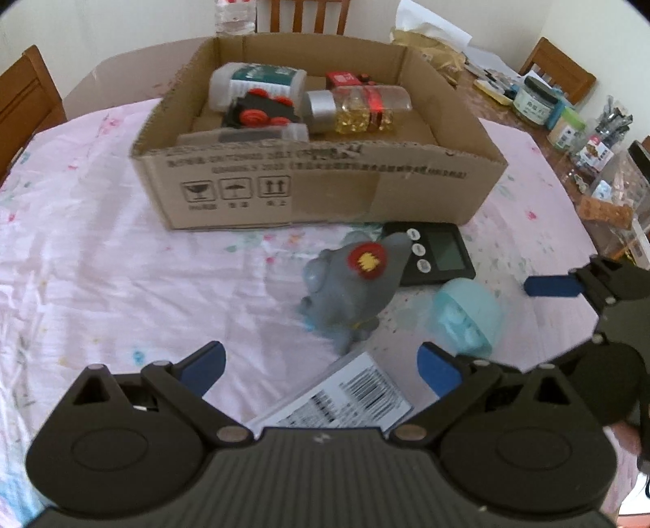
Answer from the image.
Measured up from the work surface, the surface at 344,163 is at 63mm.
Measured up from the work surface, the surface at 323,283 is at 56mm.
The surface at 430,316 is 0mm above the work surface.
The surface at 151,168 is 66mm above the work surface.
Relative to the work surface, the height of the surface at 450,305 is 17mm.
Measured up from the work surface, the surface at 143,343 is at 0mm.
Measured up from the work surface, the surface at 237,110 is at 61mm.
